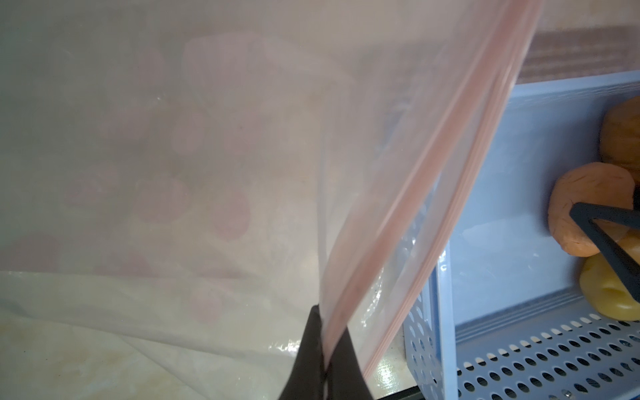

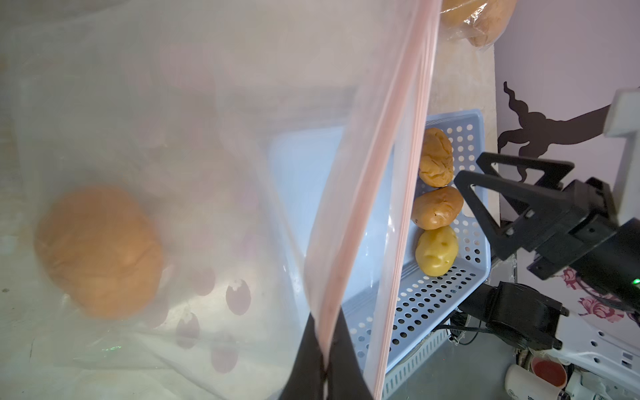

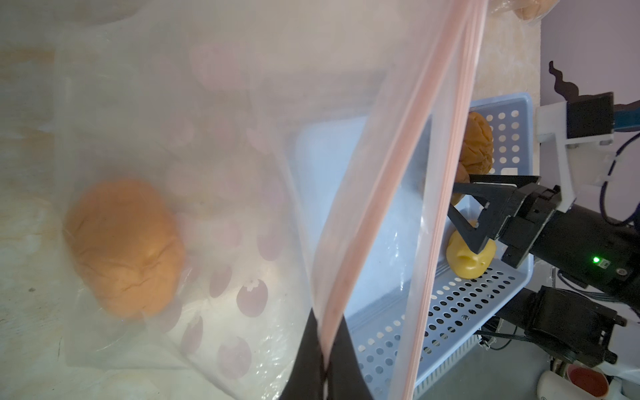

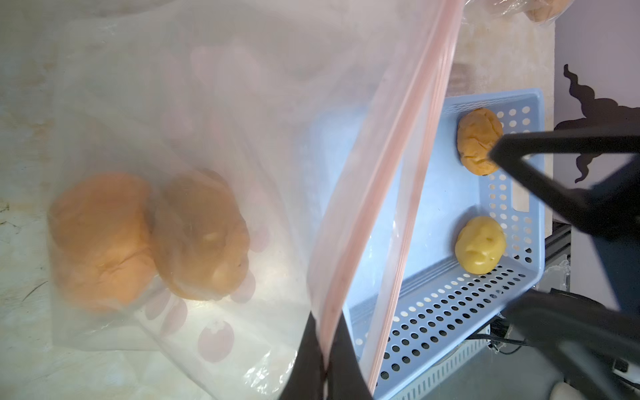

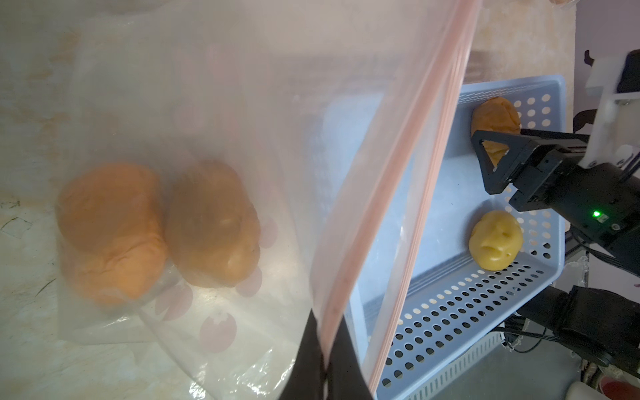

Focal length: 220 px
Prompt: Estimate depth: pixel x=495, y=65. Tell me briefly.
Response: Approximately 35.0 centimeters.

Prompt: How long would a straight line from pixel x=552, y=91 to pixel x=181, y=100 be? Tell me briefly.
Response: Roughly 41.8 centimeters.

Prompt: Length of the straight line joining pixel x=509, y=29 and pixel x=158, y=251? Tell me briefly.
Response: I'd say 54.2 centimeters.

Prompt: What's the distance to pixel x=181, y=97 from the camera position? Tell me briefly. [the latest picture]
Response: 18.8 centimeters.

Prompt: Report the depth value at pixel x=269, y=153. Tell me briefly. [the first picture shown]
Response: Approximately 18.5 centimeters.

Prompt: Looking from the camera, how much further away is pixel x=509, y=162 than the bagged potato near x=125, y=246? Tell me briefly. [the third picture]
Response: Roughly 16.5 centimeters farther from the camera.

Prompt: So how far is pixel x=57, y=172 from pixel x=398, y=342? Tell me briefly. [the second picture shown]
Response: ~36.0 centimeters

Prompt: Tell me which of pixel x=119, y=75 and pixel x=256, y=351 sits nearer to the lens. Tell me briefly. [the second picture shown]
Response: Pixel x=119, y=75 is closest.

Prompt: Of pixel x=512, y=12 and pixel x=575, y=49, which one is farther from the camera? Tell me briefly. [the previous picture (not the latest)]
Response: That would be pixel x=575, y=49.

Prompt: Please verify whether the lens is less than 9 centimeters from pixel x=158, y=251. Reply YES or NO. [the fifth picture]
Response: NO

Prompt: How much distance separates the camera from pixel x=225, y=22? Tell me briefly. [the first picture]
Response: It's roughly 16.7 centimeters from the lens.

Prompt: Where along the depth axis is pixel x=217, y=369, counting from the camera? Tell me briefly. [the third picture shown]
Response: Pixel x=217, y=369 sits about 21.6 centimeters away.

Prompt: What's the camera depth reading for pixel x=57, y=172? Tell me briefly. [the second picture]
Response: Depth: 16.7 centimeters.

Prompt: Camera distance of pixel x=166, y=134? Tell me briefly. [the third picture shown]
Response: Around 18.3 centimeters.

